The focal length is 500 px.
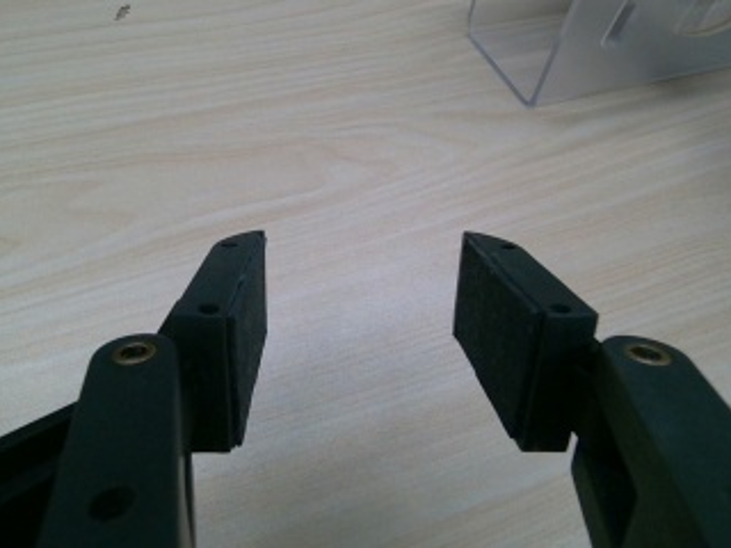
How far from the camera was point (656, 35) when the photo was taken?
0.224 metres

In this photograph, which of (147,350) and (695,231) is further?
(695,231)

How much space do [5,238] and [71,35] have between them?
0.129m

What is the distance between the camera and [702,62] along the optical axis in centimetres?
25.4

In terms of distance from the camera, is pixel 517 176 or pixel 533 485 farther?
pixel 517 176

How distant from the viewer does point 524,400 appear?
0.085 m

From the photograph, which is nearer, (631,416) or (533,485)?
(631,416)

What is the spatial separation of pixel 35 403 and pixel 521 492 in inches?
5.71

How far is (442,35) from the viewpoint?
0.265 meters

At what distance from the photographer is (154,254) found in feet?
0.571

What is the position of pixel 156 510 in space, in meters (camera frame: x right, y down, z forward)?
(-0.021, 0.023, 0.047)

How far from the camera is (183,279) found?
0.170 metres

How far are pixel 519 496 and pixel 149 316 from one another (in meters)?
0.126

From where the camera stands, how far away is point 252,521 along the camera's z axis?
13.1 cm

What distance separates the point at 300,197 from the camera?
19.5cm

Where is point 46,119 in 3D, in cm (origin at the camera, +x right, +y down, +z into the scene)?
(-13.9, -6.7, 20.6)

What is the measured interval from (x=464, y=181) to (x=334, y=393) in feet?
0.346
